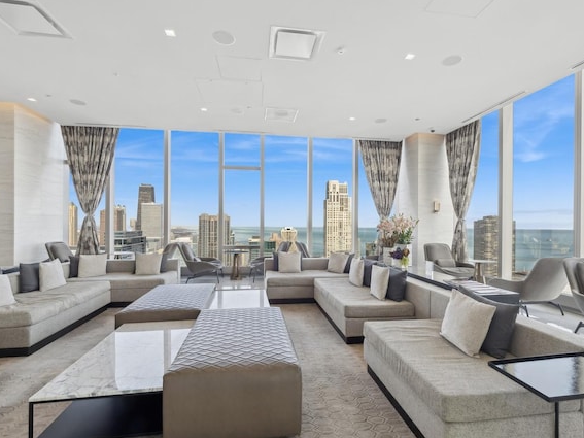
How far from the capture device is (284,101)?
5.41 meters

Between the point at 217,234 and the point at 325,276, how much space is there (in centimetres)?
353

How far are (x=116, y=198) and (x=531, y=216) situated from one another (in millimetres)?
8629

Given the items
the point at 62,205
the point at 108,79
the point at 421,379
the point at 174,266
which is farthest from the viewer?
the point at 62,205

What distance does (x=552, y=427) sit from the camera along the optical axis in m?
1.68

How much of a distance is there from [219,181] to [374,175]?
12.4 feet

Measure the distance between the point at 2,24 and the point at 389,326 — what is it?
474 centimetres

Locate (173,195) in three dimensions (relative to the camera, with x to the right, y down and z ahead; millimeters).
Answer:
(-2808, -558, 7902)

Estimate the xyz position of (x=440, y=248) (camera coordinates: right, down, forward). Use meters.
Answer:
(2.99, 0.60, 6.47)

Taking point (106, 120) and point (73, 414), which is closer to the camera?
point (73, 414)

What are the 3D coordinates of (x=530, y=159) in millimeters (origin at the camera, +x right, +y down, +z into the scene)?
(4174, -1039, 5586)

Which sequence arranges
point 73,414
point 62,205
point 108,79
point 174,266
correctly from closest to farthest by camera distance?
point 73,414 → point 108,79 → point 174,266 → point 62,205

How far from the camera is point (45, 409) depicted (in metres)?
2.33

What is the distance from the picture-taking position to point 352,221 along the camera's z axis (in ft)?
27.6

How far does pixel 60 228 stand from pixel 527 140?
930 centimetres

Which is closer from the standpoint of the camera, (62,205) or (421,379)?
(421,379)

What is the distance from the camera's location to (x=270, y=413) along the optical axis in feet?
6.36

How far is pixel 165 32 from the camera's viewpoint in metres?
3.53

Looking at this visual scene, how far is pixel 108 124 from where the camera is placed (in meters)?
6.84

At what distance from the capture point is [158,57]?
159 inches

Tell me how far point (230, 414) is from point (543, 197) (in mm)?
5923

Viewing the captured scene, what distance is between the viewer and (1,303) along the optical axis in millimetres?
3475

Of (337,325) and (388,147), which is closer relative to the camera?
(337,325)
